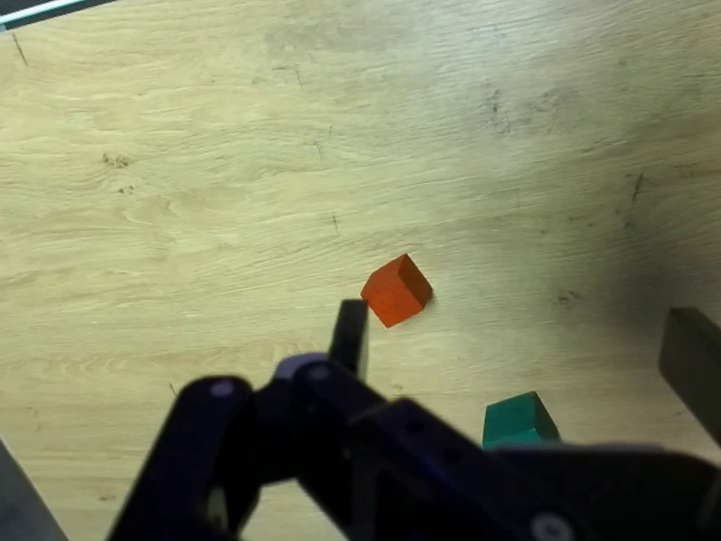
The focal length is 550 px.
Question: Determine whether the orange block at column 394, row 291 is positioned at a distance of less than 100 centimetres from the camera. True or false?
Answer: True

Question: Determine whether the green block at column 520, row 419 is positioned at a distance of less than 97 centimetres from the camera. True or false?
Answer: True

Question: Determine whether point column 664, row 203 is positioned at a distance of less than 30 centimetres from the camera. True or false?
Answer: False

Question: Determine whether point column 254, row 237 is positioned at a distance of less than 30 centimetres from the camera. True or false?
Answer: False

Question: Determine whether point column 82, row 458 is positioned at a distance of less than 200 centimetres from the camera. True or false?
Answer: True

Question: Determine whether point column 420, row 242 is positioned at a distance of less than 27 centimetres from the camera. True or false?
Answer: False

